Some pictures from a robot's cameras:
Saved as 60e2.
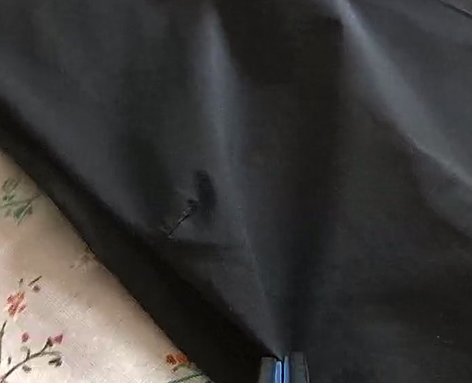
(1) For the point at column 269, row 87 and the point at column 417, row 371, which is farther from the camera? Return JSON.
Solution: {"answer": "point at column 269, row 87"}
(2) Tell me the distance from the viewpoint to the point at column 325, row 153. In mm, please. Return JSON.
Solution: {"answer_mm": 208}
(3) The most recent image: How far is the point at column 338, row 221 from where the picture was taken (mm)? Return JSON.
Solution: {"answer_mm": 186}
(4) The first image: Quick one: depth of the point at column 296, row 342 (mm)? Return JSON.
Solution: {"answer_mm": 161}
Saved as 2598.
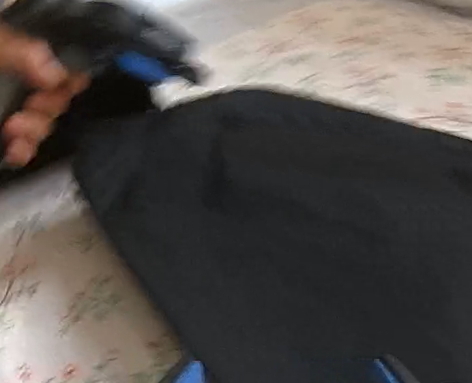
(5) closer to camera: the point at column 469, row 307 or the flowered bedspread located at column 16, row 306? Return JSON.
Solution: {"answer": "point at column 469, row 307"}
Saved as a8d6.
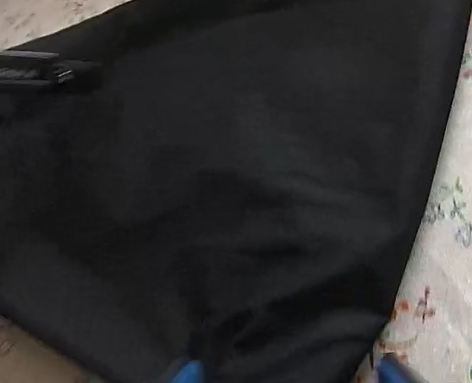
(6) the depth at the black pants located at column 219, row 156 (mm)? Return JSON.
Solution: {"answer_mm": 233}
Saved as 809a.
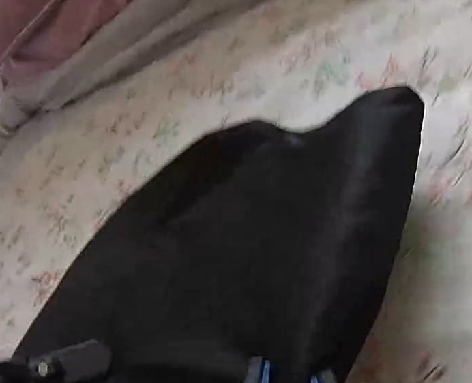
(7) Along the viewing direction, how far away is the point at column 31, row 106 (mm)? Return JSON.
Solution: {"answer_mm": 924}
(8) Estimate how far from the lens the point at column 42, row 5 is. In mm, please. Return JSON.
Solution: {"answer_mm": 777}
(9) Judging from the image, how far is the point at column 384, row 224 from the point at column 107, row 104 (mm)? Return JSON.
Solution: {"answer_mm": 544}
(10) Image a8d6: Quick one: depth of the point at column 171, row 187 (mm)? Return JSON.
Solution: {"answer_mm": 232}
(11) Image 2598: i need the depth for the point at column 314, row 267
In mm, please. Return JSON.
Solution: {"answer_mm": 296}
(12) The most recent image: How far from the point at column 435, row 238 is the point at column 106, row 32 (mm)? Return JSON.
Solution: {"answer_mm": 644}
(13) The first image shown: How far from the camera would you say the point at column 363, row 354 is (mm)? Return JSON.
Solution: {"answer_mm": 160}
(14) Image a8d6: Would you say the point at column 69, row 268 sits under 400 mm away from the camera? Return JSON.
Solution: {"answer": true}
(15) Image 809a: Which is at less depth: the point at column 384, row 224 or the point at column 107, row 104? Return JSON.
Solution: {"answer": "point at column 384, row 224"}
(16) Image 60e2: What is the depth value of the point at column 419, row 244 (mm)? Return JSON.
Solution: {"answer_mm": 178}
